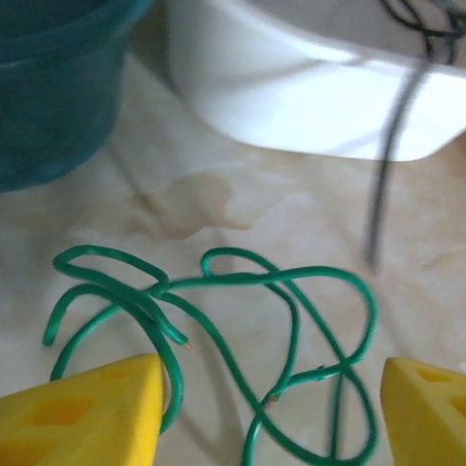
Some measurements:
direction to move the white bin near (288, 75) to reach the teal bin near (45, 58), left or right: left
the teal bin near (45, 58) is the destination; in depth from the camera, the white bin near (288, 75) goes closer
